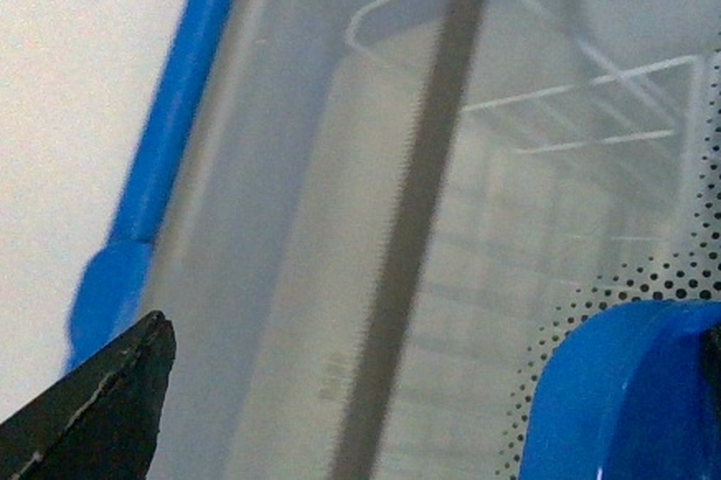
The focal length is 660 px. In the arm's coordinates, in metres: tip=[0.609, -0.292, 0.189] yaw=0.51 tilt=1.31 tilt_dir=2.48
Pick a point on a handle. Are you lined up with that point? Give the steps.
Handle: at (639, 457)
Spot straight below the gripper: (594, 387)
Gap right in the picture ≈ 0.020 m
Gap up in the picture ≈ -0.018 m
Picture right, in the arm's axes = (cos(yaw), sin(yaw)) = (cos(0.51), sin(0.51)) = (0.873, 0.488)
Picture up, in the arm's axes = (-sin(yaw), cos(yaw)) = (-0.488, 0.873)
Move = gap right × picture right + gap up × picture up = 0.020 × (0.873, 0.488) + (-0.018) × (-0.488, 0.873) = (0.026, -0.006) m
Target = tip + move = (0.609, -0.292) + (0.026, -0.006) = (0.635, -0.298) m
Distance to move = √(0.026² + (-0.006)²) = 0.027 m
Lined up (within 0.02 m)? 0.027 ≥ 0.02, so no
